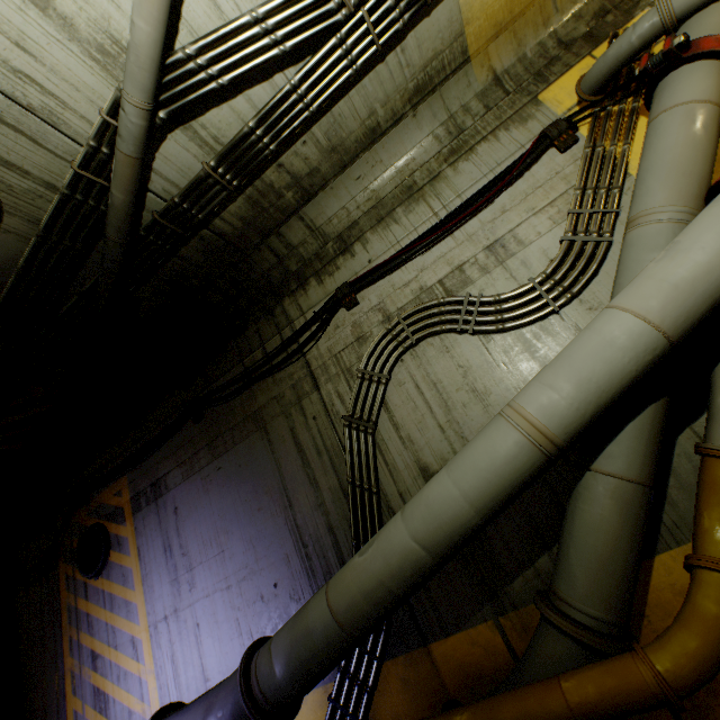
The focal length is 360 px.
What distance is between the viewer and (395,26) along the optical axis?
361 cm

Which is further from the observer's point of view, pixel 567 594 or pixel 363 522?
pixel 363 522

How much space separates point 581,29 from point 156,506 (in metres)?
8.51

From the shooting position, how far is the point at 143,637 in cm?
512

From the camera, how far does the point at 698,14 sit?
9.83 feet

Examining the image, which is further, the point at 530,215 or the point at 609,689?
the point at 530,215

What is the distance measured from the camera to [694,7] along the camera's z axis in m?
2.95

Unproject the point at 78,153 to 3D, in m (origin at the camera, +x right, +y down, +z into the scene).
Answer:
(-2.71, -1.99, 3.46)

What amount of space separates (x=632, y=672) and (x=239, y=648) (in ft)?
13.8

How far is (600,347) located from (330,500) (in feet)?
10.7

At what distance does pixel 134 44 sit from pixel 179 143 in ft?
3.10

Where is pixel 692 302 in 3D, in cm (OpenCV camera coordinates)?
(203, -35, 220)

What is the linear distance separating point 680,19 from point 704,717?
17.9 ft

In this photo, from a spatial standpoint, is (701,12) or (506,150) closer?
(701,12)

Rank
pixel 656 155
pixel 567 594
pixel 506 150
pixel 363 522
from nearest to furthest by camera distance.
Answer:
pixel 567 594, pixel 656 155, pixel 363 522, pixel 506 150

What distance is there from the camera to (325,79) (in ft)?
12.3

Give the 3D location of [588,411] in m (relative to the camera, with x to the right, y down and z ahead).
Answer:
(1.49, 0.33, 2.34)

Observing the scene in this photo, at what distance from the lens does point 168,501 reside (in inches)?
217

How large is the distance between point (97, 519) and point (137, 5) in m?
7.02

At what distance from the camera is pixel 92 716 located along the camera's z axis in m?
5.22

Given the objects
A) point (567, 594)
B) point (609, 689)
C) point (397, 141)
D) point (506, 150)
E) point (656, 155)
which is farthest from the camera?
point (397, 141)

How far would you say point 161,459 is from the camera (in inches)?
228

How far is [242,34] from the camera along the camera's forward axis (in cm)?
315
